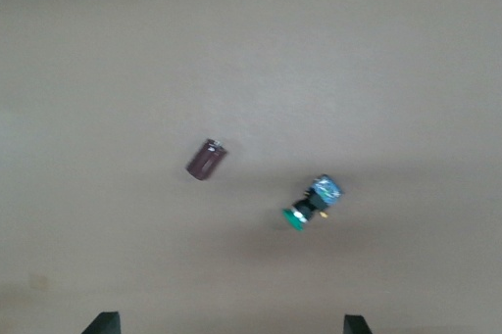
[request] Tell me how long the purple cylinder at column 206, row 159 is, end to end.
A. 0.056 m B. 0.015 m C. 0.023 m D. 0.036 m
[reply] A.
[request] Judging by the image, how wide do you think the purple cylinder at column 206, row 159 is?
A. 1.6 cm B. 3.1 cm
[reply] B.
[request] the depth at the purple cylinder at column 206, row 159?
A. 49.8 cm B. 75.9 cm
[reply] A.
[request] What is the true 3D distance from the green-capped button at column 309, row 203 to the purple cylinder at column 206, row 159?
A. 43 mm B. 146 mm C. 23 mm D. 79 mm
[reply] B.
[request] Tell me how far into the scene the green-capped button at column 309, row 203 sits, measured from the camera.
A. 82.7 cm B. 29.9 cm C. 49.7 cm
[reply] C.
